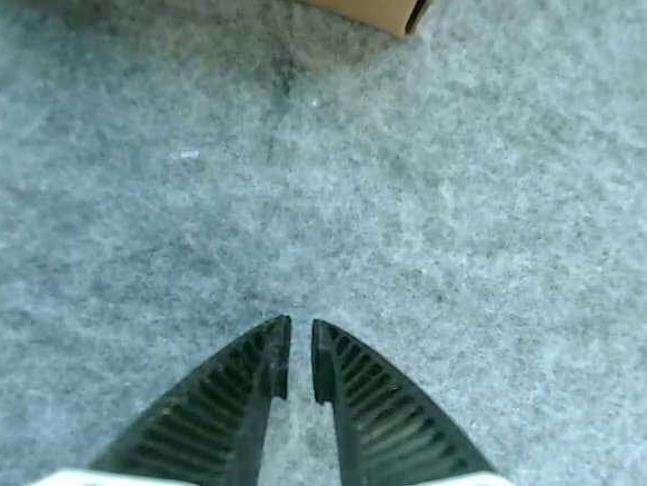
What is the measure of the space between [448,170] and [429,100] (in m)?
0.02

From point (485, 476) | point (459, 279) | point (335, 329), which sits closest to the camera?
point (485, 476)

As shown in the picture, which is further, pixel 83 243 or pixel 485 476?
pixel 83 243

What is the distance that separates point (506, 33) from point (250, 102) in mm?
78

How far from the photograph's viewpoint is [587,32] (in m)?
0.15

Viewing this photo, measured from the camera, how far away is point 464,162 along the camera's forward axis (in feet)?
0.46

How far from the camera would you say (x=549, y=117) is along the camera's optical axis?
145 millimetres

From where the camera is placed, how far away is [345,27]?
143 millimetres

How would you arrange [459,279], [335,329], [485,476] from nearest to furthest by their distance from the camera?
[485,476]
[335,329]
[459,279]

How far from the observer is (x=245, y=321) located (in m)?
0.13

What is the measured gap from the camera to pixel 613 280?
0.464 ft

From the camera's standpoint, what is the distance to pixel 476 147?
0.14m

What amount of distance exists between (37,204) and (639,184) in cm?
16.7

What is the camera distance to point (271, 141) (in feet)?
0.45

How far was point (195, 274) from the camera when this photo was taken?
0.438ft

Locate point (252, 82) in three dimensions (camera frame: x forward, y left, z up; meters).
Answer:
(0.140, 0.020, 0.044)

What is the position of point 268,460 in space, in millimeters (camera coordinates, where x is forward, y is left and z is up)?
(130, 14, -56)

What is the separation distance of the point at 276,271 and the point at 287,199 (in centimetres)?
2.0

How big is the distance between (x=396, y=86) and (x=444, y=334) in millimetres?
71

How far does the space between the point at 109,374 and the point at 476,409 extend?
97 mm

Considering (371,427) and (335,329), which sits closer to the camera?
(371,427)

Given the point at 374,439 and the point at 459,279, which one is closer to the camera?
the point at 374,439

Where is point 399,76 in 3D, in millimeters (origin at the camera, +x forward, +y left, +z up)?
(143, -22, 48)
